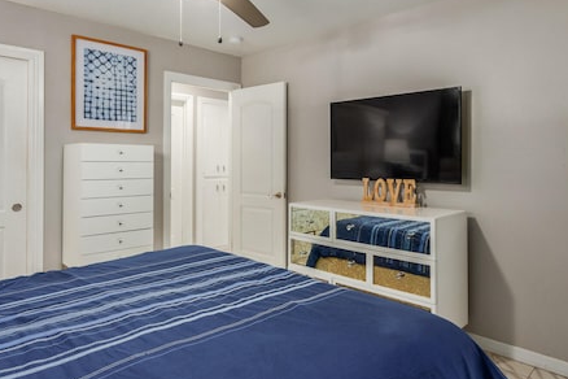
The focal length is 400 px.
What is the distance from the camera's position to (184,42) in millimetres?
3813

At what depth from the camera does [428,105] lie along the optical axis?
2.77 metres

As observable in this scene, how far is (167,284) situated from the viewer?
1.68 metres

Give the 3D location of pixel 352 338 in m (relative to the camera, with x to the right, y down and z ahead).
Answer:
(0.20, 0.42, 1.19)

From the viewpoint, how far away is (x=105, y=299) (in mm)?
1509

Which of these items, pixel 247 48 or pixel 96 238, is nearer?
pixel 96 238

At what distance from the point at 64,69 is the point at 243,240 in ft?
7.27

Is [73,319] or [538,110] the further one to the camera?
[538,110]

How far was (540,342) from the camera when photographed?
250 cm

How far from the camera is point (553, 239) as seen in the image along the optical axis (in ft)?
7.86

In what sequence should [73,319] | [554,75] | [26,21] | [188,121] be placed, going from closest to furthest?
[73,319]
[554,75]
[26,21]
[188,121]

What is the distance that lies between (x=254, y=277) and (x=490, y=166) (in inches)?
70.0

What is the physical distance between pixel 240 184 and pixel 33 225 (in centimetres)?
183

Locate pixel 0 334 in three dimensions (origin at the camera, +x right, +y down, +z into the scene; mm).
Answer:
(-812, 410, 1228)

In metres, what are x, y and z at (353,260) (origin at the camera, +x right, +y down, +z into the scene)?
(0.49, 0.48, 2.86)

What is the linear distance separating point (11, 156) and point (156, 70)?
136 cm

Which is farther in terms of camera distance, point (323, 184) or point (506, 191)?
point (323, 184)

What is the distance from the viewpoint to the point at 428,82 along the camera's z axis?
2877 millimetres

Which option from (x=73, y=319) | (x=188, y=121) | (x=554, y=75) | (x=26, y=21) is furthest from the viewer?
(x=188, y=121)

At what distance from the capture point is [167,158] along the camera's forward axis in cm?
380

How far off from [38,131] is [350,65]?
2501 mm

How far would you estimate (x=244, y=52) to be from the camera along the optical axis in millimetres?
4189

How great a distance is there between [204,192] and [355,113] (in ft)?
8.63
